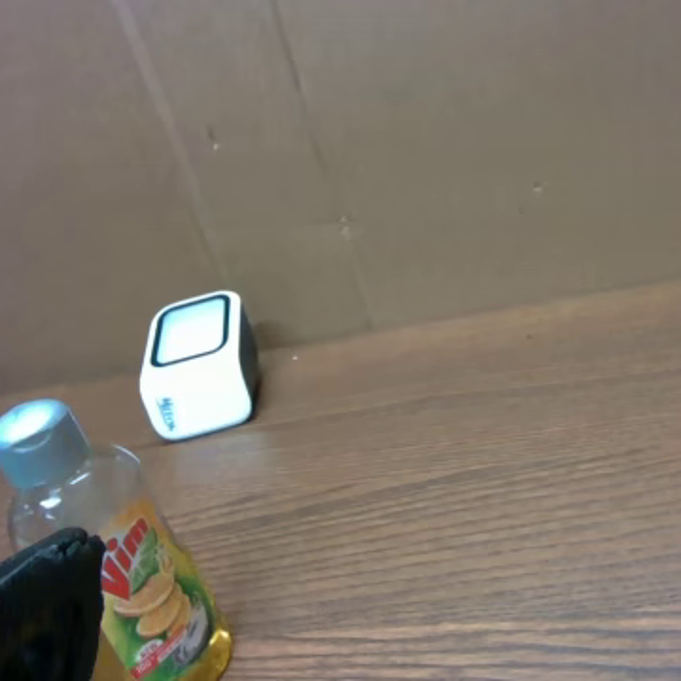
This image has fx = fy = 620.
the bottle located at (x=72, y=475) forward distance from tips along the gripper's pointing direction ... 13 cm
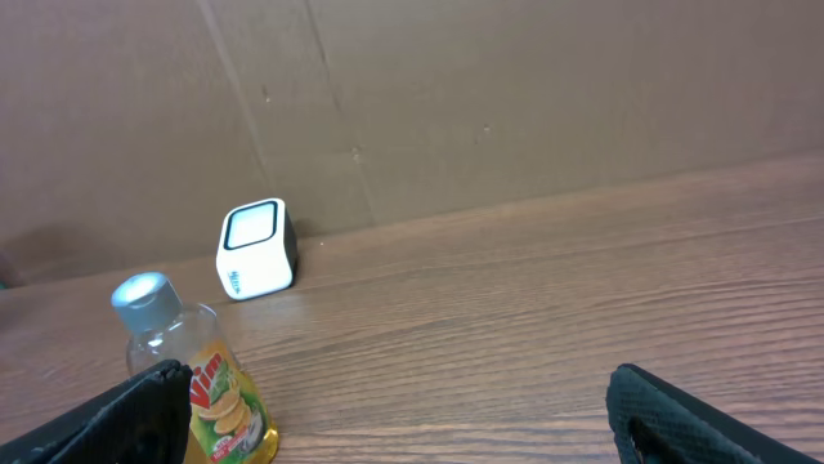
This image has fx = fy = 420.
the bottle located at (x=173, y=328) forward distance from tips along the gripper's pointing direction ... 13 cm
